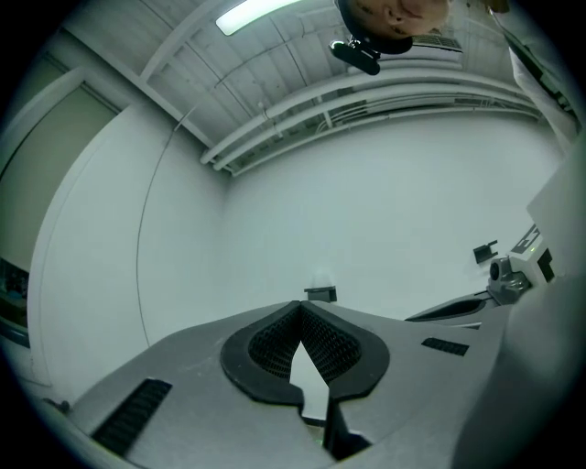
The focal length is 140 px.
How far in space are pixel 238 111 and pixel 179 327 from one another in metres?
2.187

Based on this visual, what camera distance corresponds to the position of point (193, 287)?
1.030 m

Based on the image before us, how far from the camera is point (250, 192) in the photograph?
1.478 meters

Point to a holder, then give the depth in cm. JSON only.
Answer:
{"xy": [320, 293], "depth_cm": 73.9}

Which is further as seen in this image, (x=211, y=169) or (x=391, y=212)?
(x=211, y=169)

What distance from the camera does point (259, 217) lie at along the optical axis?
1.282 metres

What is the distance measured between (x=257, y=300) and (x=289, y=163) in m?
1.357

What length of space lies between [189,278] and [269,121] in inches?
65.12

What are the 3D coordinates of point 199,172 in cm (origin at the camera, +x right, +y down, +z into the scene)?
(-109.6, -71.7, 134.1)

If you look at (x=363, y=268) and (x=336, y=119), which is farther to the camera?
(x=336, y=119)

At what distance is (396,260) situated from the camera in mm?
707

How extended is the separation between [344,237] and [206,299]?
1324 millimetres

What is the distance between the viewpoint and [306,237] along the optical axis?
3.320ft

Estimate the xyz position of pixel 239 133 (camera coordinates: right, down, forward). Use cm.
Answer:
(-53.9, -100.7, 114.2)

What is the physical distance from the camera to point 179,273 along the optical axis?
0.952 m

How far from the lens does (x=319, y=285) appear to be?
85.6 cm

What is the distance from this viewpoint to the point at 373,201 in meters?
0.888

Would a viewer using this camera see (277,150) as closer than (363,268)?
No
